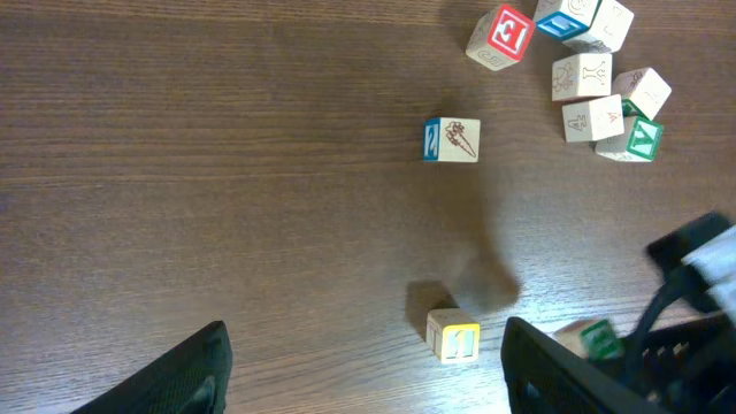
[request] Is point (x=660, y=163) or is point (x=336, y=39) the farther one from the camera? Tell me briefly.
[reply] Point (x=660, y=163).
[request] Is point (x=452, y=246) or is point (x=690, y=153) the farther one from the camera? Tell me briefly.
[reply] Point (x=690, y=153).
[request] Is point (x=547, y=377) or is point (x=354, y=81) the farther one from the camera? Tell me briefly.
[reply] Point (x=354, y=81).
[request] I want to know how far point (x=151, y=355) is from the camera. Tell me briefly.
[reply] It's roughly 25.9 cm from the lens.
